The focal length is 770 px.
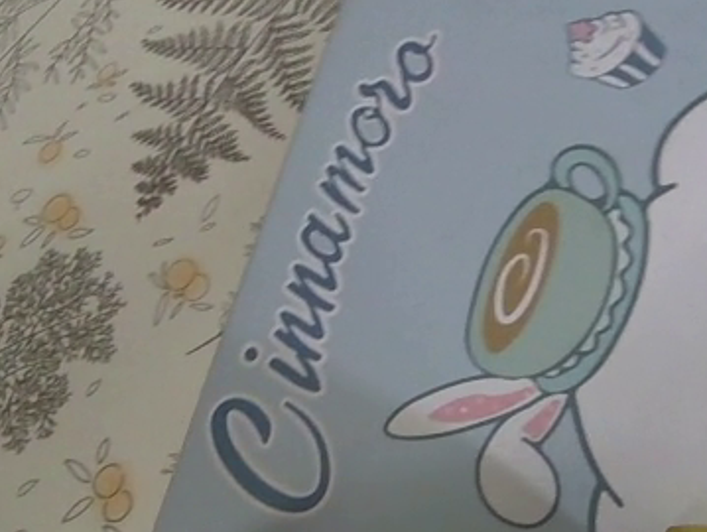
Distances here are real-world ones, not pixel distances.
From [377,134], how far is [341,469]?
58mm

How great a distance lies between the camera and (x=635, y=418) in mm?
104

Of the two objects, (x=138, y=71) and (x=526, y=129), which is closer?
(x=526, y=129)

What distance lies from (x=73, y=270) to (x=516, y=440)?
0.599 feet

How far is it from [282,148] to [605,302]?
144 millimetres

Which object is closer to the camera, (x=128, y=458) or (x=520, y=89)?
(x=520, y=89)

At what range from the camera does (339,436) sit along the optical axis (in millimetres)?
117

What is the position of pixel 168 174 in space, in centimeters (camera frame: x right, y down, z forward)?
(-5.8, -2.9, 25.1)

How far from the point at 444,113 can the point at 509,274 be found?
33 millimetres

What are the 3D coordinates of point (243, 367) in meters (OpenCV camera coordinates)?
(-0.018, 0.017, 0.127)

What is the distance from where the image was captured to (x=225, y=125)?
250 mm

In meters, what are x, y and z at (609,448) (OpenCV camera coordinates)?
(0.036, 0.025, 0.103)

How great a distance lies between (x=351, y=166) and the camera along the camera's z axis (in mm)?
136

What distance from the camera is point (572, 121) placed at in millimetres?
124

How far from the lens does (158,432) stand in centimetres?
21.6

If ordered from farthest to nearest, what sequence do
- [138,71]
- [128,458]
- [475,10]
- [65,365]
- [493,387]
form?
[138,71]
[65,365]
[128,458]
[475,10]
[493,387]

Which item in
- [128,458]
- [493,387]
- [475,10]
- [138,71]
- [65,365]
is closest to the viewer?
[493,387]

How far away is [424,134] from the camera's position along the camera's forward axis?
0.133 m

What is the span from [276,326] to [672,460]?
64 millimetres

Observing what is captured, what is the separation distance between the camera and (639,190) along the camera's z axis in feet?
0.378

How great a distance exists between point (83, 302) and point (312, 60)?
103 mm

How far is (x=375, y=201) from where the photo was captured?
0.431 ft

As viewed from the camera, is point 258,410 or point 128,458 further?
point 128,458
